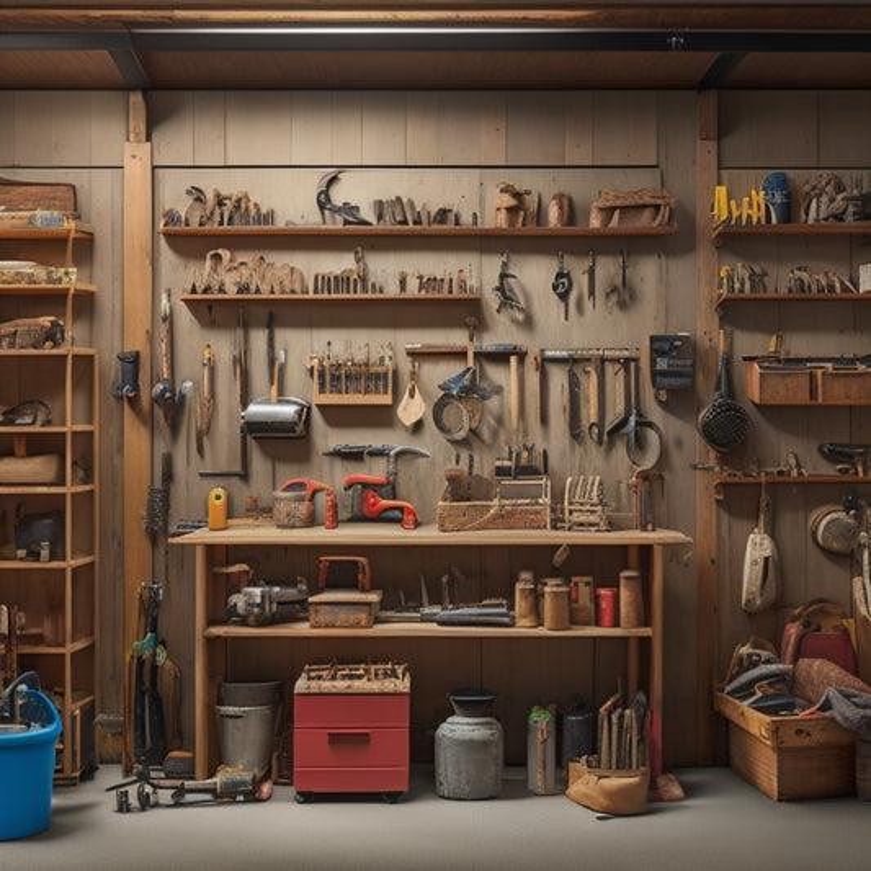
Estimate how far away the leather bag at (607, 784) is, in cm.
450.8
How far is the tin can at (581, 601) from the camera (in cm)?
500.4
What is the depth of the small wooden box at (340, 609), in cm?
485.2
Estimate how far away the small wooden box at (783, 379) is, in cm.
516.8
